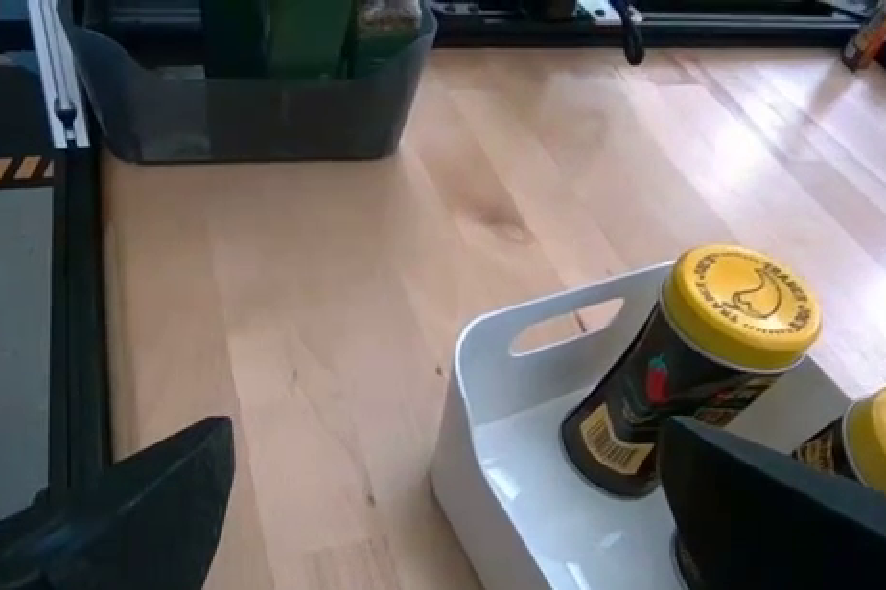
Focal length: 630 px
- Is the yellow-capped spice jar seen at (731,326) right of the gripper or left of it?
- For the yellow-capped spice jar seen at (731,326), it's right.
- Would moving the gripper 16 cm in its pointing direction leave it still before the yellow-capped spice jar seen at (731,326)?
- No
